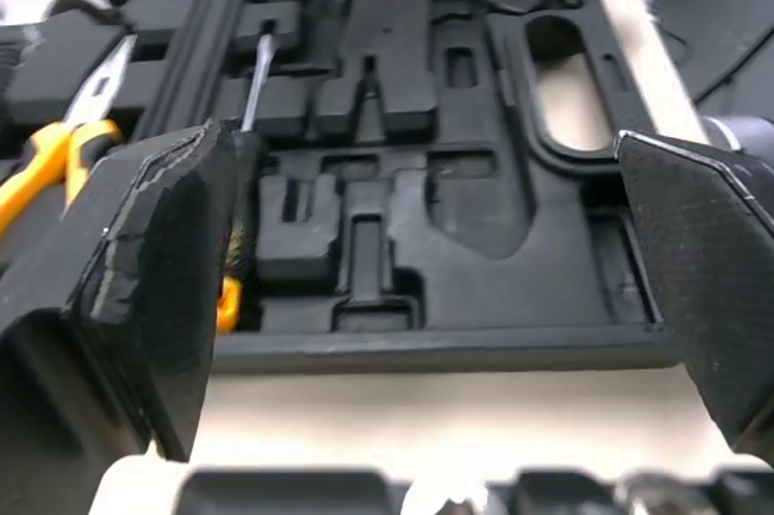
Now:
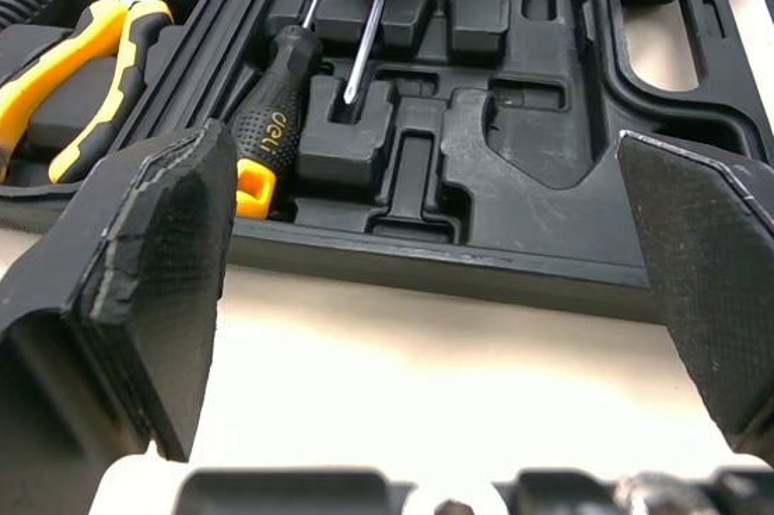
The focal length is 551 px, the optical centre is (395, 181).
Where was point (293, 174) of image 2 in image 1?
[255, 279]
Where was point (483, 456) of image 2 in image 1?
out of view
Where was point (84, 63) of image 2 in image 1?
[35, 196]
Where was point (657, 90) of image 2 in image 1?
[574, 151]
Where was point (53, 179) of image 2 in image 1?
hidden
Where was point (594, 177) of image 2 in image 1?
[530, 241]
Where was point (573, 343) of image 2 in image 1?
[534, 399]
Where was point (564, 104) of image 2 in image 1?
[496, 168]
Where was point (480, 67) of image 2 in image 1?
[416, 143]
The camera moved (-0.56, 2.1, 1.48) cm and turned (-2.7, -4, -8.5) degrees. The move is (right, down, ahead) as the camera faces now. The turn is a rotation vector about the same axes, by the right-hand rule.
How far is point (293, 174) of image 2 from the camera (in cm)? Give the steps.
Match in image 1: (255, 279)
Lens distortion: small
Without the rotation = (255, 279) rotated by (2.7, 4, 8.5) degrees = (285, 233)
Disparity in y = 233 − 174 = 59 px
Pixels from centre = 233 − 181 = 52 px
Depth = (focal length × move down − pixels from centre × move ahead) / disparity = (551 × 2.1 − 52 × 1.48) / 59 = (1157.1 − 76.96) / 59 = 1080.14 / 59 = 18.3 cm
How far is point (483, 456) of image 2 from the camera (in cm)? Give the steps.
Match in image 1: out of view, so can't triangulate
Estimated depth ≈ 14.2 cm
